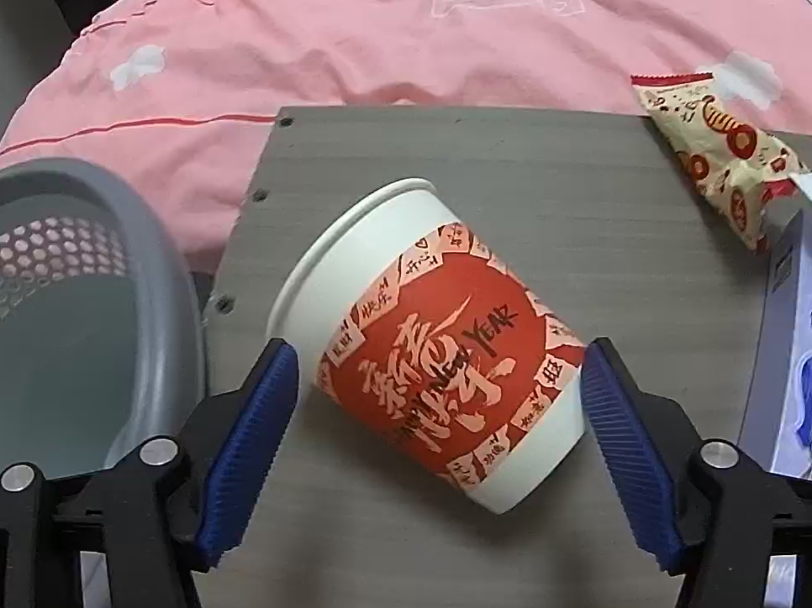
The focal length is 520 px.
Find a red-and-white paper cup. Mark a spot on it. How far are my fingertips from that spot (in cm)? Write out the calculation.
Where the fingertips would meet: at (438, 365), depth ~ 13.1 cm
Red-and-white paper cup: at (401, 315), depth ~ 12.0 cm
Forward = object depth - fingertip depth = 12.0 - 13.1 = -1.1 cm
Right of the fingertips ~ -0.9 cm
Down from the fingertips ~ -1.5 cm
Total distance = sqrt(forward**2 + right**2 + down**2) = sqrt((-1.1)**2 + (-0.9)**2 + (-1.5)**2) = 2.1 cm
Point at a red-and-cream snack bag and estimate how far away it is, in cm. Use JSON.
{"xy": [737, 167], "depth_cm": 18.5}
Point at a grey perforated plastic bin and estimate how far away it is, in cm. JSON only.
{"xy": [37, 330], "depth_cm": 27.5}
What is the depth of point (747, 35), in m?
0.395
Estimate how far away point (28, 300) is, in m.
0.266
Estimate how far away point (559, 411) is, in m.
0.118
